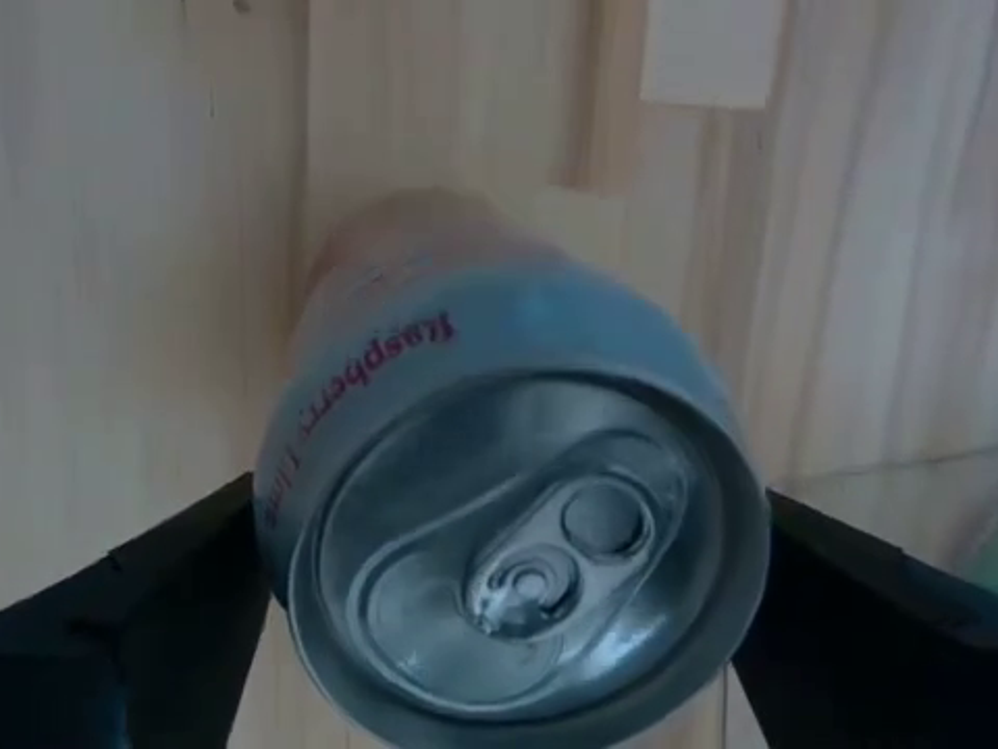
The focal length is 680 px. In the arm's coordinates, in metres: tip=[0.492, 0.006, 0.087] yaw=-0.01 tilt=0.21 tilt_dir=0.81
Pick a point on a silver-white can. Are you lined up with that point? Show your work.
Silver-white can: at (514, 546)
Where the gripper would land: (472, 494)
Offset right in the picture ≈ -0.003 m
Offset up in the picture ≈ 0.005 m, after correcting for the viewing angle (in raw pixels, the point is below the landing spot)
Picture right, in the arm's axes = (cos(yaw), sin(yaw)) = (cos(-0.01), sin(-0.01)) = (1.000, -0.010)
Picture up, in the arm's axes = (-sin(yaw), cos(yaw)) = (0.010, 1.000)
Move = offset right × picture right + offset up × picture up = -0.003 × (1.000, -0.010) + 0.005 × (0.010, 1.000) = (-0.003, 0.005) m
Target = tip + move = (0.492, 0.006) + (-0.003, 0.005) = (0.489, 0.011) m
Distance to move = √((-0.003)² + 0.005²) = 0.006 m
Lined up (within 0.02 m)? 0.006 < 0.02, so yes
